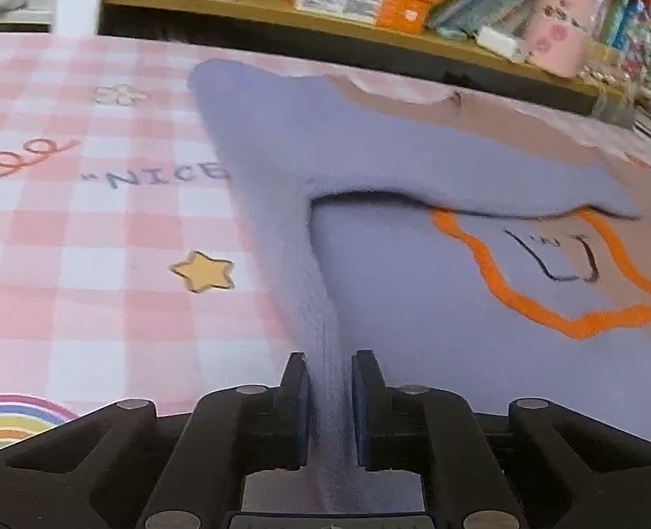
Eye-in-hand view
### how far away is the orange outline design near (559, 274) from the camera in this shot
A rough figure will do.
28 centimetres

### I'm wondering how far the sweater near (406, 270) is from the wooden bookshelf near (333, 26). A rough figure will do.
36 centimetres

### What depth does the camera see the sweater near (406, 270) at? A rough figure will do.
25 centimetres

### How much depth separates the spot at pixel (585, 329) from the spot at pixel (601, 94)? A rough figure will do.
40 centimetres

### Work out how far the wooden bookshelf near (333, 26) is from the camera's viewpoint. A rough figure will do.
51 centimetres

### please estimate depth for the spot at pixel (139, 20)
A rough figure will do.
48 centimetres

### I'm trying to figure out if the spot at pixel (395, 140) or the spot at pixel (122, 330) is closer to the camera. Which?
the spot at pixel (122, 330)

